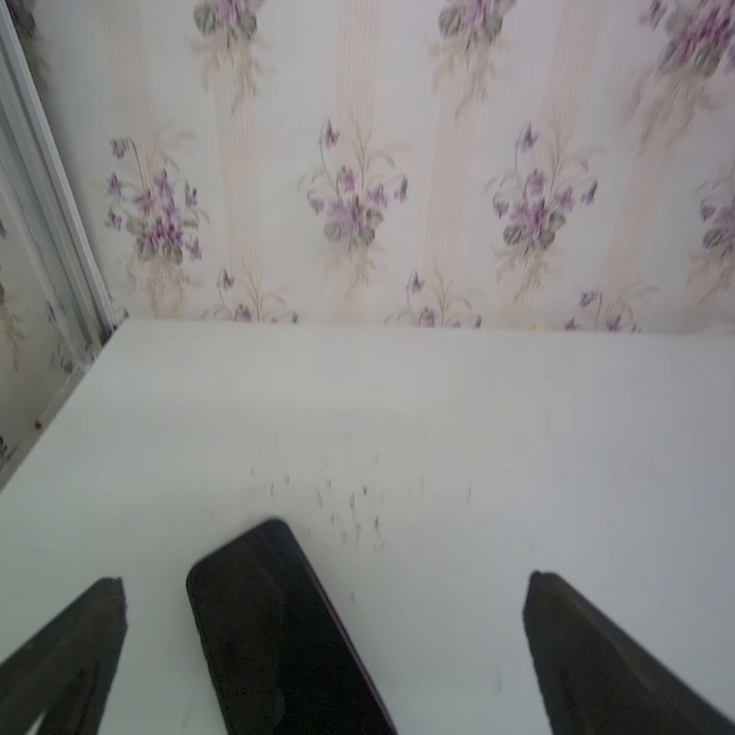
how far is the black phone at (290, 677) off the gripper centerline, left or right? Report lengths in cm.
Left 2.2 centimeters
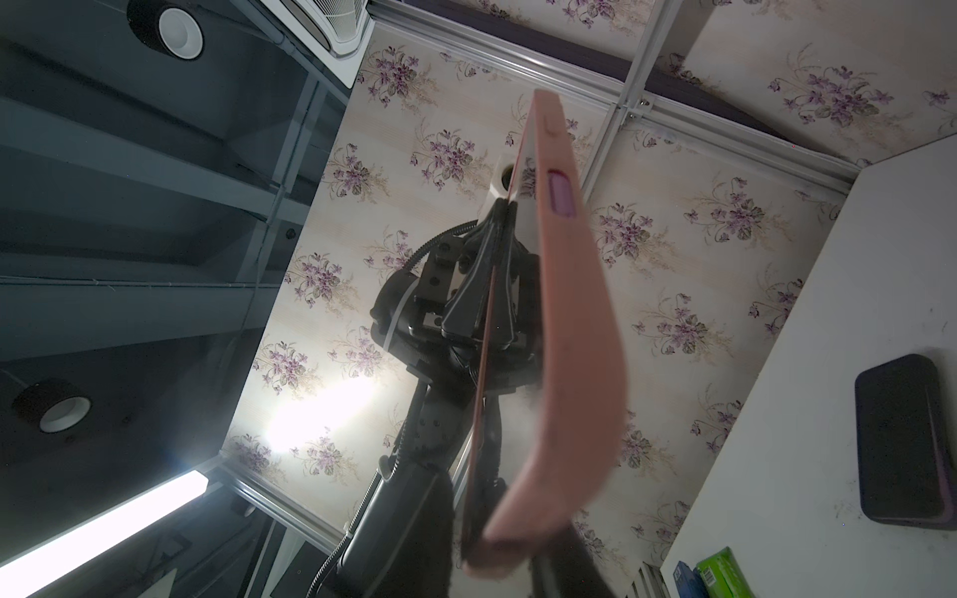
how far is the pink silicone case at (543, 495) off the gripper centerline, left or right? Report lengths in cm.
Right 1.0 centimeters
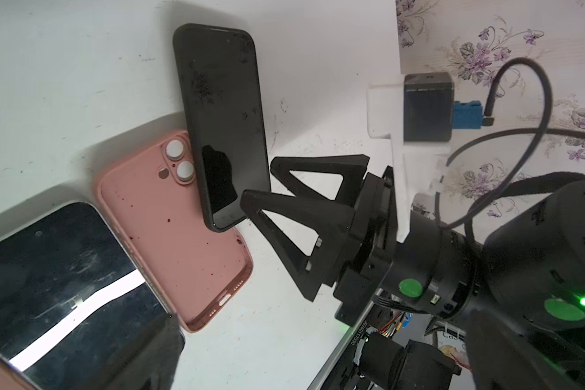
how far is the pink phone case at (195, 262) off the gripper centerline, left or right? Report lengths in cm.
Left 11.1 centimeters
